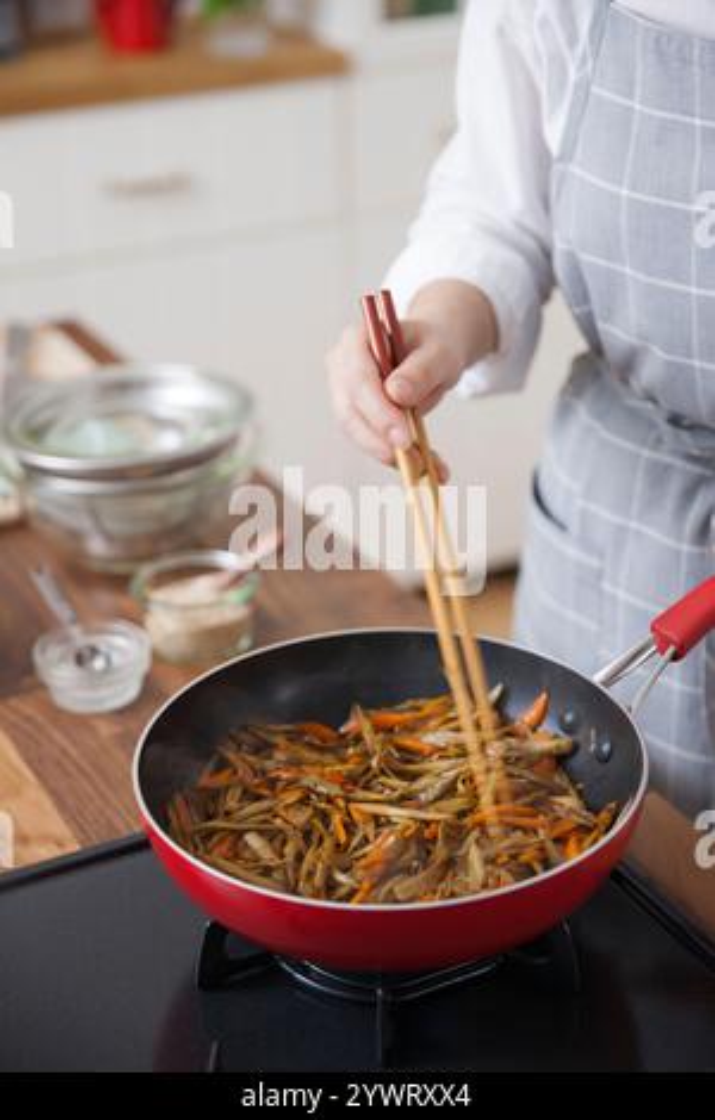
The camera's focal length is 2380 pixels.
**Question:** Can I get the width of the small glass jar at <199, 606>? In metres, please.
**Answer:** 0.08 m.

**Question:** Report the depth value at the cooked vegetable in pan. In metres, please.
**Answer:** 1.20 m.

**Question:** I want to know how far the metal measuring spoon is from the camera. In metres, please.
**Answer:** 1.47 m.

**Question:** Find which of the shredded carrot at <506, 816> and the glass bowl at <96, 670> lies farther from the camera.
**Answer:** The glass bowl.

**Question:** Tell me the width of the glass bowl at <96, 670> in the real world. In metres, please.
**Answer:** 0.07 m.

